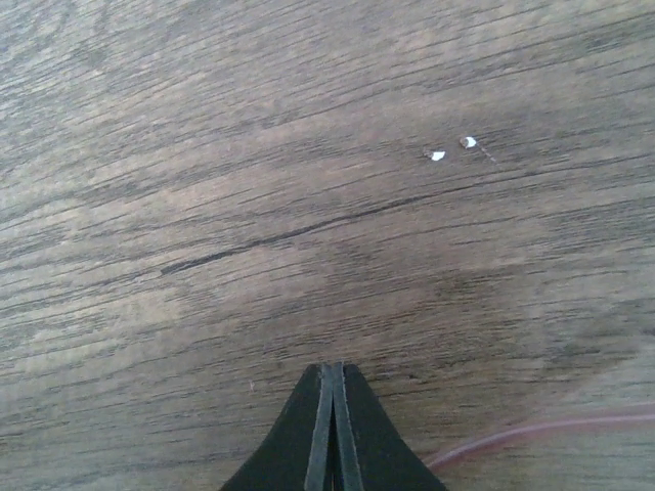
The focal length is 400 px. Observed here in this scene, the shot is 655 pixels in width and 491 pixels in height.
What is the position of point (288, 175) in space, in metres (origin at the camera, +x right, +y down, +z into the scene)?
(-0.010, -0.019, 0.108)

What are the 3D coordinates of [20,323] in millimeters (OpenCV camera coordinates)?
(-99, 26, 129)

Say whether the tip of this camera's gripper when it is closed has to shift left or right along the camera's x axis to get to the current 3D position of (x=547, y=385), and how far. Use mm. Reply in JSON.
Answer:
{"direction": "right", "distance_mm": 47}

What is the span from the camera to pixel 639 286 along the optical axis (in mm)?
84

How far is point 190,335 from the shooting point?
0.366 feet

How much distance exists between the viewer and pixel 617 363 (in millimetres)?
83

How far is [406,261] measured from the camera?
0.319ft

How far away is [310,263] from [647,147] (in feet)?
0.26

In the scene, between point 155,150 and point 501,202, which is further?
point 155,150

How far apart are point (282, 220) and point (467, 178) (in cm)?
4.8

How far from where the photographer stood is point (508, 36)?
9.5 cm

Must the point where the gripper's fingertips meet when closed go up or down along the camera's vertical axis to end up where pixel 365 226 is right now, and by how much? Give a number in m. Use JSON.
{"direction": "up", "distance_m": 0.039}

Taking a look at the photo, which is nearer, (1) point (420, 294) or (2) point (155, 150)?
(1) point (420, 294)

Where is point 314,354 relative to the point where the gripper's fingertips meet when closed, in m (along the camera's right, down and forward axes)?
(-0.004, -0.007, 0.006)

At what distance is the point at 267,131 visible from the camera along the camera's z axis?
11.0 centimetres

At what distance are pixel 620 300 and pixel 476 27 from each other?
0.07 meters

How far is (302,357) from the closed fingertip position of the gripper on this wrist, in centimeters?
1.2

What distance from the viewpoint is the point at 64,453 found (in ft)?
0.39

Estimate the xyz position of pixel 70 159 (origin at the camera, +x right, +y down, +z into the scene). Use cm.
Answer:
(-8.3, -2.8, 12.9)

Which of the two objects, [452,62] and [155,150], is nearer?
[452,62]

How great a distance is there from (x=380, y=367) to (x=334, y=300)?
0.065 feet

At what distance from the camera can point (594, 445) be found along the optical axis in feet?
0.27

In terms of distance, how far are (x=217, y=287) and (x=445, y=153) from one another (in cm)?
7.0

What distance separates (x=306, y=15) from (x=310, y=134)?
1.36 inches

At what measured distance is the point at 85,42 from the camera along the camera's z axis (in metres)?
0.13
